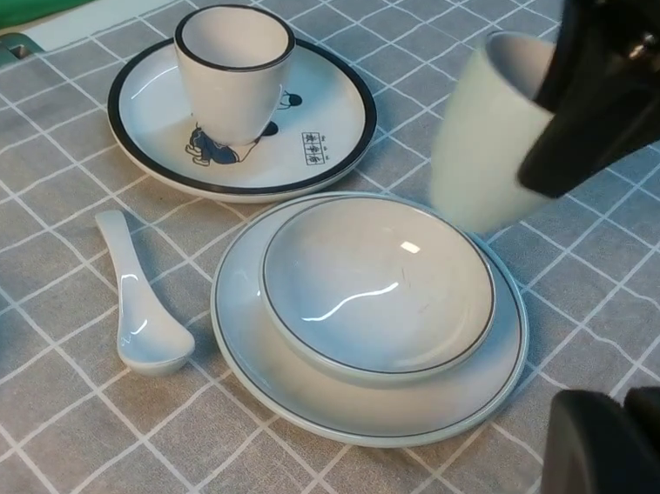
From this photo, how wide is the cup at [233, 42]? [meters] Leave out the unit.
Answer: 0.068
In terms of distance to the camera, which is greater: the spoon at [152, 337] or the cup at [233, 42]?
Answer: cup
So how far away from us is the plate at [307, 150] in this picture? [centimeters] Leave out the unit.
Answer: 55.8
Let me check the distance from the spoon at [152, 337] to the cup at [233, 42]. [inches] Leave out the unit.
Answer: 8.3
